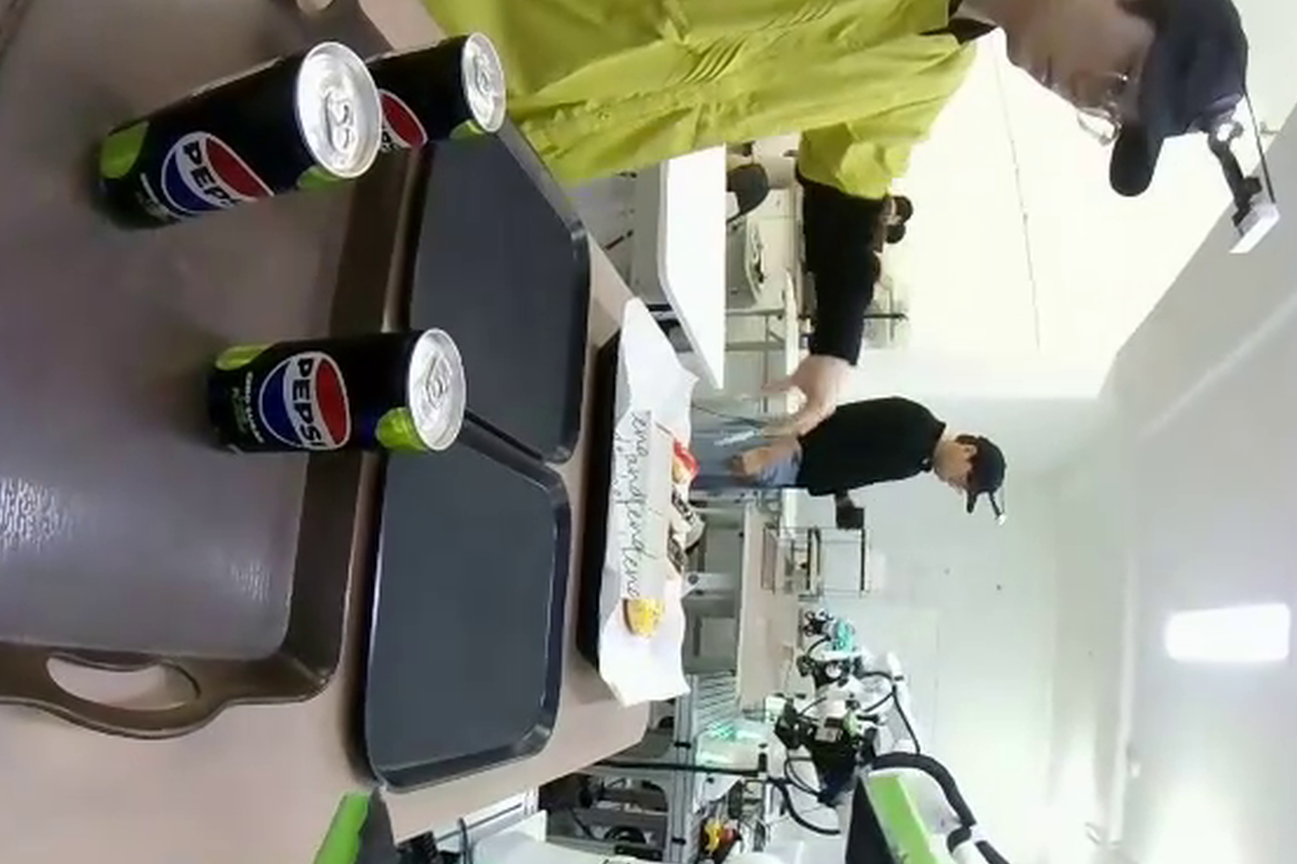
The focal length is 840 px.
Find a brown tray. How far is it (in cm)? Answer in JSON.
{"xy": [57, 509], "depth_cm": 28.0}
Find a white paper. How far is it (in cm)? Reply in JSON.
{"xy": [640, 668], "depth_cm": 96.9}
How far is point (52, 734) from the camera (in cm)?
28.1
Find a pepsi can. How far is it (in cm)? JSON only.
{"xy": [441, 92], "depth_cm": 34.9}
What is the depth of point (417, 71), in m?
0.344
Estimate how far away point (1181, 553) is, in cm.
290.2
